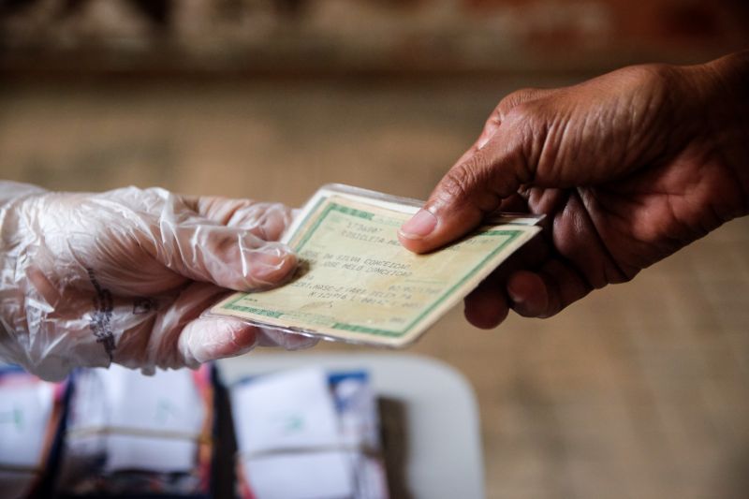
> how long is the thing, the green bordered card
Somewhere around 4.7 inches.
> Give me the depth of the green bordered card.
Estimated at 15.8 inches.
